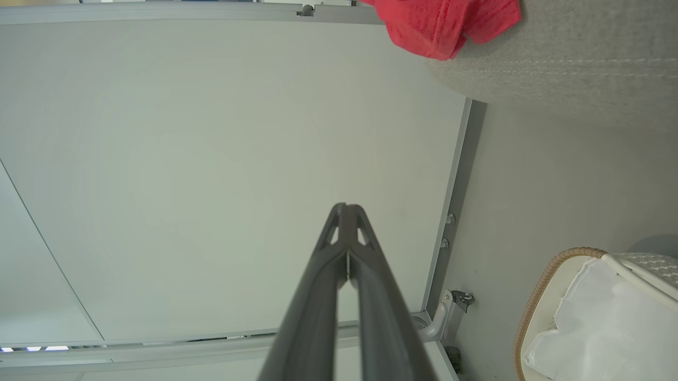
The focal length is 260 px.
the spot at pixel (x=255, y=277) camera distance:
83.4 centimetres.
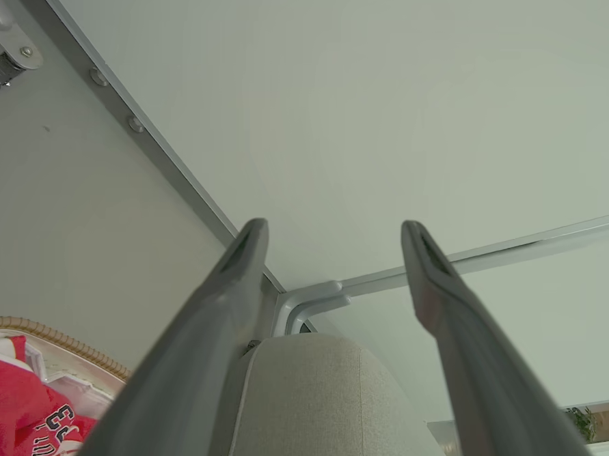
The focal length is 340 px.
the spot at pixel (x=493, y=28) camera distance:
49.6 centimetres.
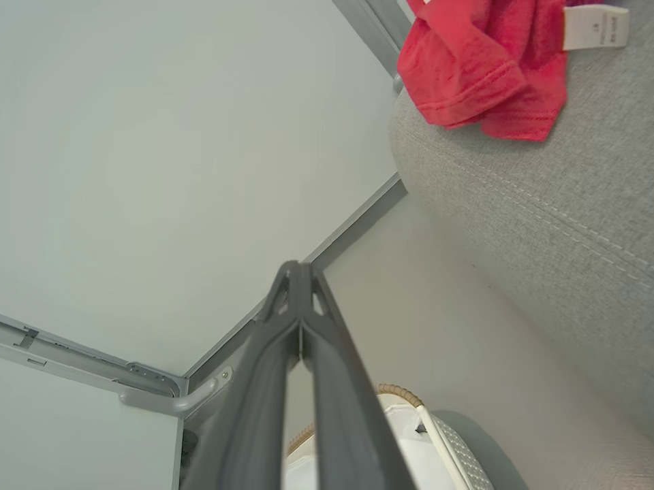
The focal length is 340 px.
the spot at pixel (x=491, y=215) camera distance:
27.2 centimetres.
